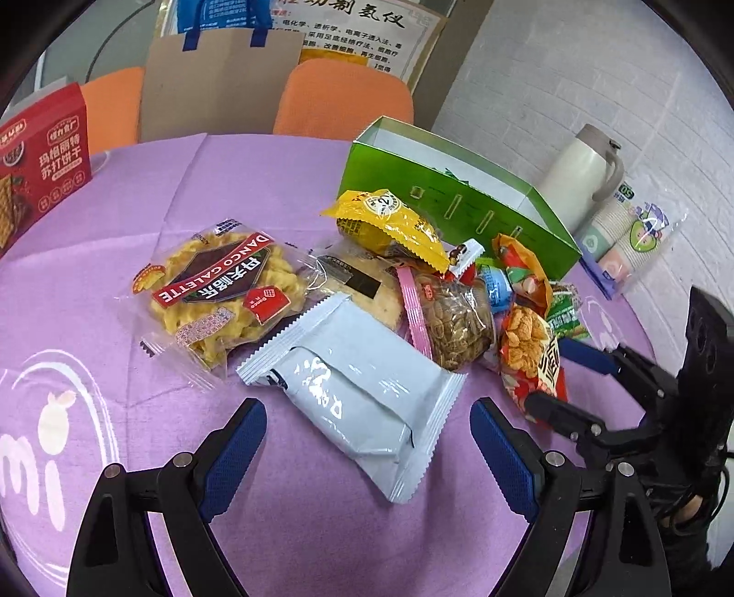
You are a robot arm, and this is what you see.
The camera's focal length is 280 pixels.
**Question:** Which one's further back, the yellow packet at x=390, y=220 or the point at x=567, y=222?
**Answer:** the point at x=567, y=222

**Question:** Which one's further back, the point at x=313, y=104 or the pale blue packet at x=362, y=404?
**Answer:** the point at x=313, y=104

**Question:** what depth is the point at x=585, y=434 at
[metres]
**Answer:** 0.110 m

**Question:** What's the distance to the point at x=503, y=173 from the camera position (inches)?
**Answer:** 14.7 in

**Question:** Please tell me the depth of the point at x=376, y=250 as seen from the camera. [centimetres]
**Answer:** 18.8 cm

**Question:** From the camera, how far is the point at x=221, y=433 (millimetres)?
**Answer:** 80 mm

